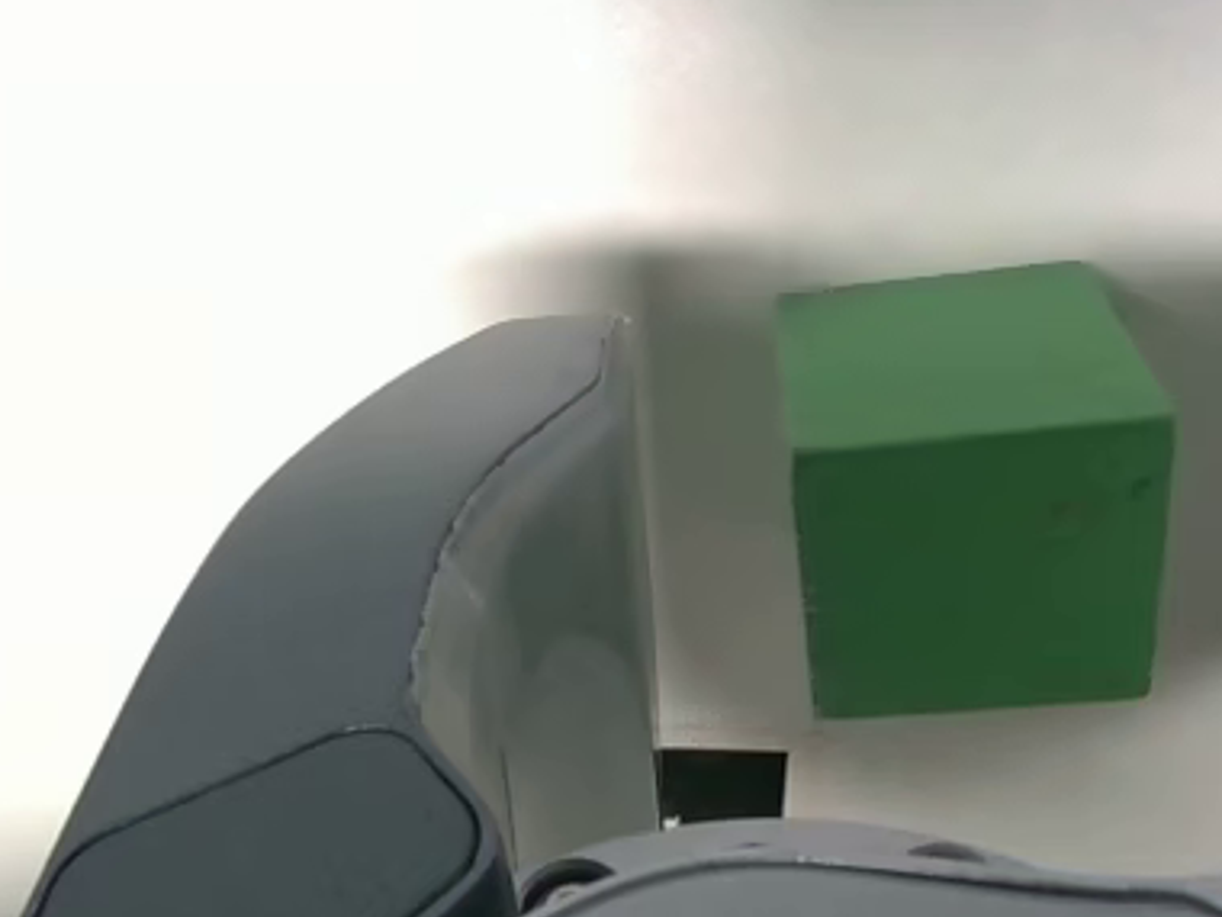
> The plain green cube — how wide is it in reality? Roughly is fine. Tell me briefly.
About 4 cm.
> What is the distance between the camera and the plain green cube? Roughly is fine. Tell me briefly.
Roughly 13 cm.
